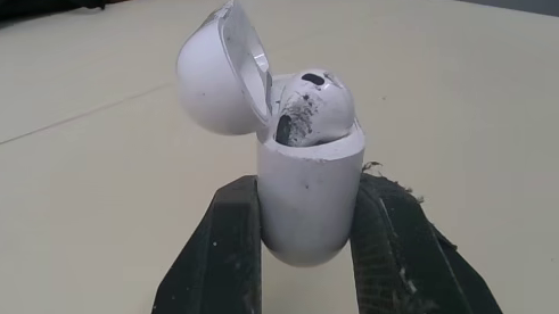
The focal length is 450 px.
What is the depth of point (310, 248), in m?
0.08
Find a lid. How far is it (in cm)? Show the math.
Position in the image: (224, 76)
Edges: (208, 17), (237, 134)
Apparent span = √((237 − 208)² + (134 − 17)²) = 121 px
Physical span ≈ 2.1 cm
Depth = focal length × physical span ÷ apparent span = 450 × 2.1 ÷ 121 = 7.8 cm
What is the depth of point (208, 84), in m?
0.07
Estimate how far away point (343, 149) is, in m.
0.08
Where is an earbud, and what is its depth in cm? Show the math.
Position in the image: (315, 116)
Edges: (314, 69), (314, 145)
Apparent span = 145 − 69 = 76 px
Physical span ≈ 1.4 cm
Depth = focal length × physical span ÷ apparent span = 450 × 1.4 ÷ 76 = 8.3 cm
